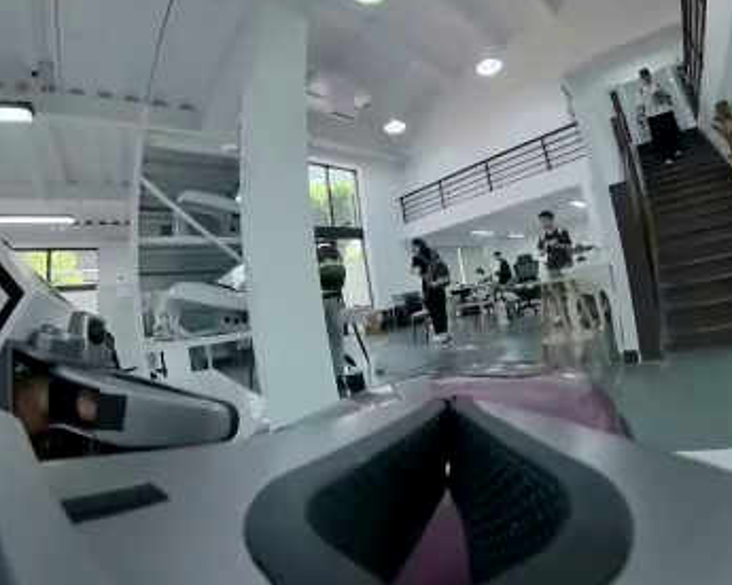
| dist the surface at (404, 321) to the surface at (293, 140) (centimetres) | 660 |
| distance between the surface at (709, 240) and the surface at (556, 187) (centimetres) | 410 |
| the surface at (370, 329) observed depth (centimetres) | 768 |
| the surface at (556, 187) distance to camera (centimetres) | 550 |
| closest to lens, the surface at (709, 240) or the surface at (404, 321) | surface at (709, 240) |
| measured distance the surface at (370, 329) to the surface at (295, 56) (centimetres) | 661 |
